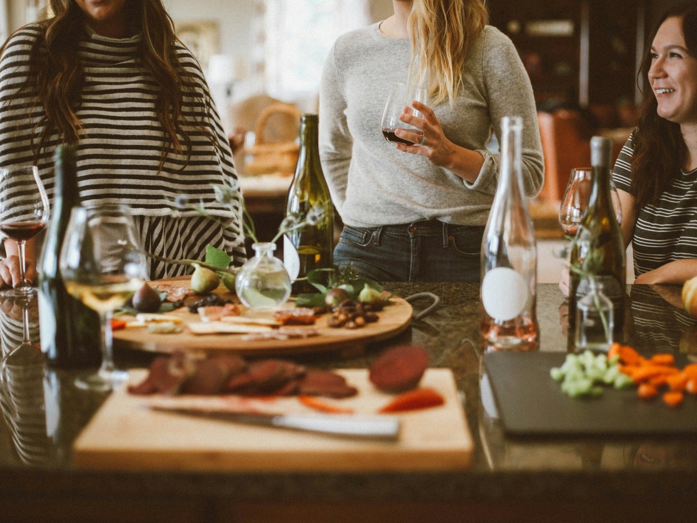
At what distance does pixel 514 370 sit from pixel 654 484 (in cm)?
25

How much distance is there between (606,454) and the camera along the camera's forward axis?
66 centimetres

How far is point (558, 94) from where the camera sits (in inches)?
412

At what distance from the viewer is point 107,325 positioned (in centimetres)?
83

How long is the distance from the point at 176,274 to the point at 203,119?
0.41 meters

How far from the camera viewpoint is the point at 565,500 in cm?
67

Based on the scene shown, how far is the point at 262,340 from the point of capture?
94 centimetres

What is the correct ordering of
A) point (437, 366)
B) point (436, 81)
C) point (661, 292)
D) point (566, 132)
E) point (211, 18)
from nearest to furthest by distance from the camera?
point (437, 366) < point (661, 292) < point (436, 81) < point (566, 132) < point (211, 18)

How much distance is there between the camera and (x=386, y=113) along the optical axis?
137 cm

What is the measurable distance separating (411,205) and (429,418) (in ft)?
3.55

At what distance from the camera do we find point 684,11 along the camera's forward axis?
5.65 ft

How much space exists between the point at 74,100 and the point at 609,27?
33.5 feet

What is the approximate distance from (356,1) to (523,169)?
400 centimetres

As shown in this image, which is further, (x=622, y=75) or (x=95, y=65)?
(x=622, y=75)

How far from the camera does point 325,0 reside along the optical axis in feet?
31.5

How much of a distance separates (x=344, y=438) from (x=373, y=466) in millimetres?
38

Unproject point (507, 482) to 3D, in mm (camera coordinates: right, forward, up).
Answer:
(139, 619, -193)

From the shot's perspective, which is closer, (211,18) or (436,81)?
(436,81)

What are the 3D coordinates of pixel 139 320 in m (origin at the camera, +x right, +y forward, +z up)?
(-0.30, 1.03, -0.09)

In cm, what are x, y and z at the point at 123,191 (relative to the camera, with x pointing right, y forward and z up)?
(-54, 170, 17)

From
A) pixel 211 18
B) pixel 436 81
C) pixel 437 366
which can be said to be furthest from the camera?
pixel 211 18

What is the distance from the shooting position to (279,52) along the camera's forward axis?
31.7 ft

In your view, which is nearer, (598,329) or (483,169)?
(598,329)
